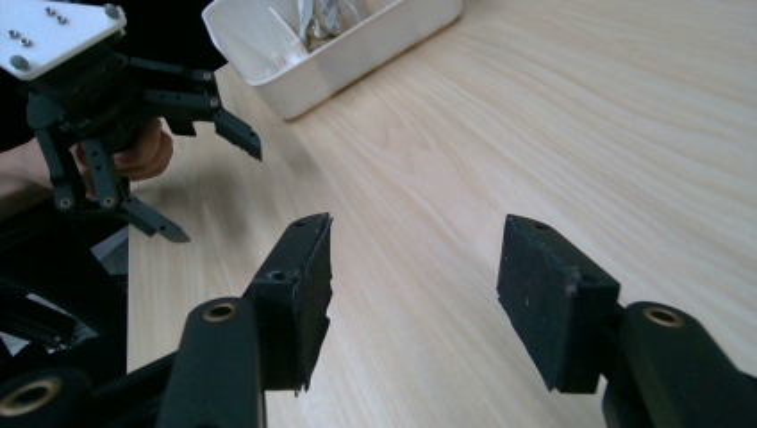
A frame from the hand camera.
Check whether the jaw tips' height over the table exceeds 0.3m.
no
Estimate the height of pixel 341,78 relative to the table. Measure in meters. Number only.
0.016
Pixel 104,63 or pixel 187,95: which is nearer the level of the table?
pixel 187,95
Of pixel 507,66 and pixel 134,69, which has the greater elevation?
pixel 134,69
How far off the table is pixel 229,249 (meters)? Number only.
0.000
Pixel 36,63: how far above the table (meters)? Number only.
0.156
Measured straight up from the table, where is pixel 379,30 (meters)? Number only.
0.038
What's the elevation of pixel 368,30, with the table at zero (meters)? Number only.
0.044
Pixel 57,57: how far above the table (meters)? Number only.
0.153
